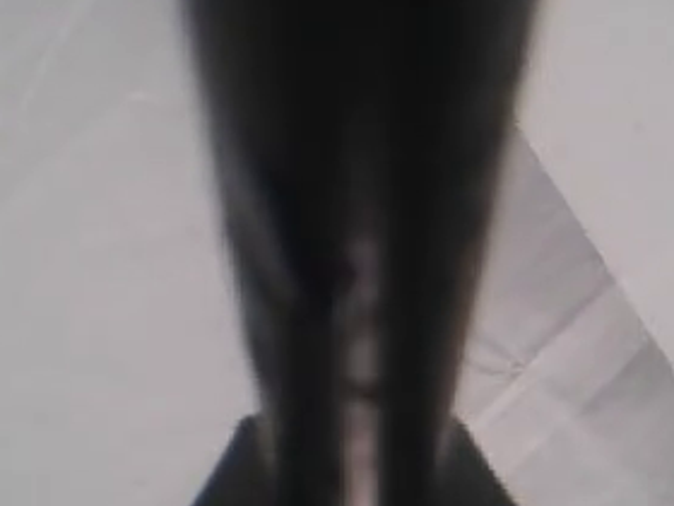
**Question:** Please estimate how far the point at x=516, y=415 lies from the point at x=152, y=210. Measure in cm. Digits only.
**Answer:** 27.1

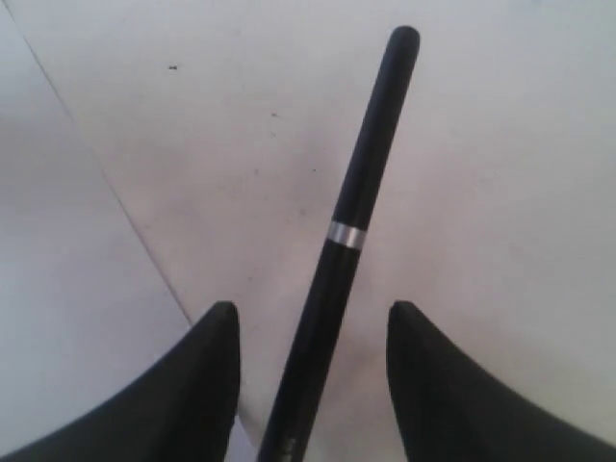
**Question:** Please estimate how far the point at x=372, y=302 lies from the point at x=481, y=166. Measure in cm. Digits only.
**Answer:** 5.3

